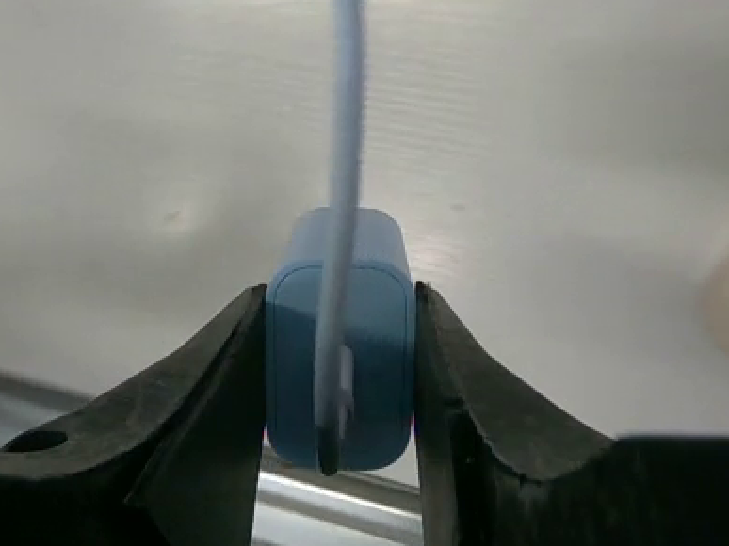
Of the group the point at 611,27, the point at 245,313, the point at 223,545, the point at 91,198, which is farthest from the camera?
the point at 91,198

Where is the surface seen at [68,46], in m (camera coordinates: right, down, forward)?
(-0.153, -0.117, 0.373)

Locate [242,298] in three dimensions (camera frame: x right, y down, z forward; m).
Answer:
(-0.023, 0.005, 0.140)

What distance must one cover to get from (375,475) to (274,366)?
0.244 metres

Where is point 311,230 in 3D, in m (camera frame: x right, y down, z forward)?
(-0.011, -0.009, 0.153)

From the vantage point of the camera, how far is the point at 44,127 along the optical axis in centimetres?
38.9

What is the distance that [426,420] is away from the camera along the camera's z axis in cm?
11.8

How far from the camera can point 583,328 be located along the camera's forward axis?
31.9 cm

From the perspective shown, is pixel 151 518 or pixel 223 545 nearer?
pixel 151 518

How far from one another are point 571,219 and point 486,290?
0.049 meters

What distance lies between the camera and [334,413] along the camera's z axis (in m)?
0.134

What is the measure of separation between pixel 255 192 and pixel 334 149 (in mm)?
47

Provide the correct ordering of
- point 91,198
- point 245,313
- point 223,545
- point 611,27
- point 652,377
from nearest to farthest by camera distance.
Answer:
point 223,545
point 245,313
point 611,27
point 652,377
point 91,198

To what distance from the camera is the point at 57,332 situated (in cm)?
41.6

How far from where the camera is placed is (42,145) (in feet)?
1.286

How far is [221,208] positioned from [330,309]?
24.4 cm

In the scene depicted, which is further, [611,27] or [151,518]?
[611,27]

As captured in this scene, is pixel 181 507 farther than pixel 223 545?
No

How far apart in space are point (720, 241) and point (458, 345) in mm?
223

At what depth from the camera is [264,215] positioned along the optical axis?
35.7 cm

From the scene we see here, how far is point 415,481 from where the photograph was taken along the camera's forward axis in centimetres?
36.2

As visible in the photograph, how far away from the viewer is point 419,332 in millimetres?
131

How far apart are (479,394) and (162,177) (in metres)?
0.308
